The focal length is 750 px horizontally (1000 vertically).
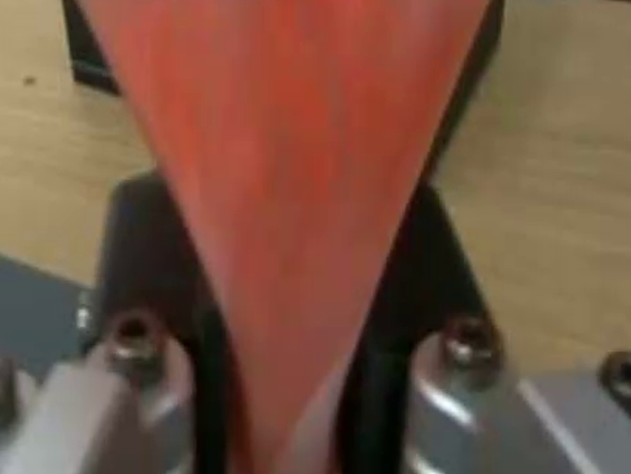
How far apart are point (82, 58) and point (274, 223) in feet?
1.094

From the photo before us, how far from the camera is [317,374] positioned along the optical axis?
9.7 cm

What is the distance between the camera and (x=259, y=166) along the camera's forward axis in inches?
3.39

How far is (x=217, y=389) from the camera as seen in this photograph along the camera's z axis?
0.096 meters

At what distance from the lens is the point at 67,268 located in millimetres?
307

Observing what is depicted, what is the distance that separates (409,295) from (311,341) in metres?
0.017

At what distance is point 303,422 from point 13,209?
10.68 inches

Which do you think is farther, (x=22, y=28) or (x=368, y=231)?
(x=22, y=28)

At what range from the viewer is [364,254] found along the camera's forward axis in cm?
9.3

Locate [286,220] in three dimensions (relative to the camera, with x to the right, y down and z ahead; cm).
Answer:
(-0.4, -0.1, 8.9)

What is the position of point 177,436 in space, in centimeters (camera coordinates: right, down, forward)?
(-1.6, 1.7, 8.6)

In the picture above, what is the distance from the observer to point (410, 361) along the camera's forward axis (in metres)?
0.096

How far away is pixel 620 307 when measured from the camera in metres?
0.294

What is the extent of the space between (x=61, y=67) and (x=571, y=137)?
0.881ft

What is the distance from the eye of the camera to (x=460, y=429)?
88 millimetres

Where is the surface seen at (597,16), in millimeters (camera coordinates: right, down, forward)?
(154, -92, 439)

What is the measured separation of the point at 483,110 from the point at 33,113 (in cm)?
23.0

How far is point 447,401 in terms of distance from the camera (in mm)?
89
